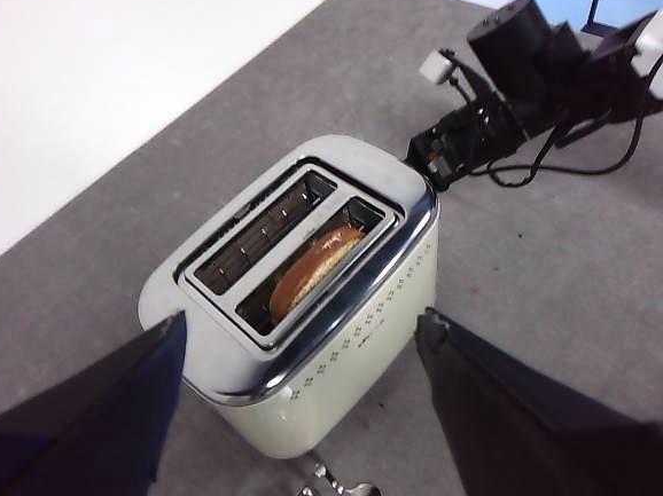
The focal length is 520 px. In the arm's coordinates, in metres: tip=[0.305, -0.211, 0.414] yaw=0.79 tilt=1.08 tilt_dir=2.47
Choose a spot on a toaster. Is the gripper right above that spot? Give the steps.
Toaster: at (376, 325)
Going straight down, the gripper lands: below the image
Gap right in the image ≈ 0.005 m
Gap up in the image ≈ 0.146 m
Image right, in the arm's axes = (cos(yaw), sin(yaw)) = (cos(0.79), sin(0.79)) = (0.704, 0.710)
Image up, in the arm's axes = (-sin(yaw), cos(yaw)) = (-0.710, 0.704)
Move = gap right * image right + gap up * image up = 0.005 * (0.704, 0.710) + 0.146 * (-0.710, 0.704) = (-0.100, 0.106) m
Goal = tip + move = (0.305, -0.211) + (-0.100, 0.106) = (0.205, -0.105) m
Distance to move = sqrt((-0.100)^2 + 0.106^2) = 0.146 m
Lined up (within 0.02 m)? 0.146 >= 0.02, so no
